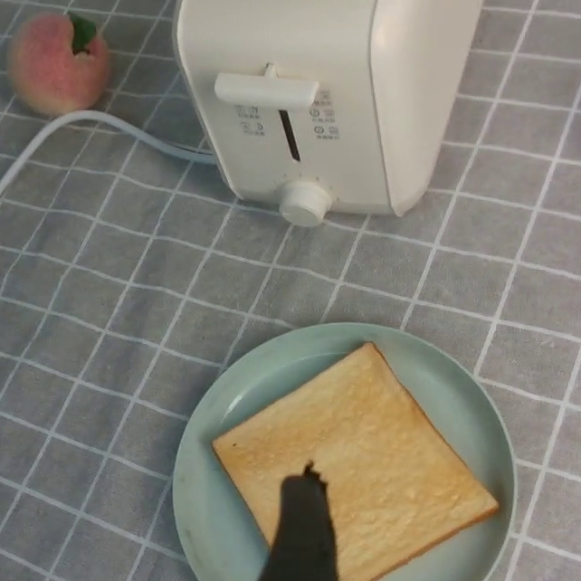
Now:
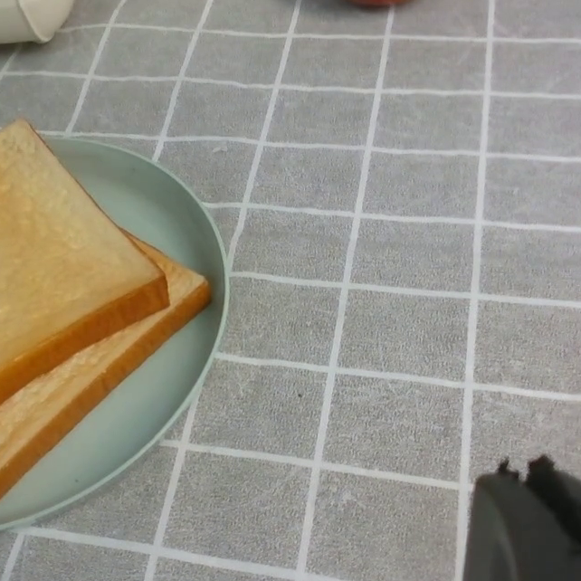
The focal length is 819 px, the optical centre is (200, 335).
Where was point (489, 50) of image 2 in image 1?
out of view
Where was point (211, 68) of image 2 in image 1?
[545, 253]
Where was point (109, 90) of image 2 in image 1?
[451, 262]
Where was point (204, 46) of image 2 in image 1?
[540, 228]
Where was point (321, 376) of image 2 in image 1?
out of view
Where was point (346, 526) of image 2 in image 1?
out of view
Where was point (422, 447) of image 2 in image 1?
out of view
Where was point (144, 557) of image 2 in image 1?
out of view
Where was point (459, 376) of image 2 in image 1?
out of view
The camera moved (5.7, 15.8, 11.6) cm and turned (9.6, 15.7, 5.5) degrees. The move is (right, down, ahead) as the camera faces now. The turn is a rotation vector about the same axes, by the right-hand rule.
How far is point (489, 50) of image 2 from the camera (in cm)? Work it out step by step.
Same point in image 1: out of view, so can't triangulate
Depth by eye: about 39.1 cm
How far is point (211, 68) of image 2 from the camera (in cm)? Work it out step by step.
Same point in image 1: (545, 253)
Lens distortion: small
Without the rotation = (545, 253) rotated by (-9.6, -15.7, -5.5) degrees = (299, 372)
Parallax in y = 372 - 68 = 304 px
Pixels from centre = 372 - 335 = 37 px
Depth = (focal length * move down - pixels from centre * move ahead) / parallax = (819 * 15.8 - 37 * 11.6) / 304 = (12940.2 - 429.2) / 304 = 12511 / 304 = 41.2 cm
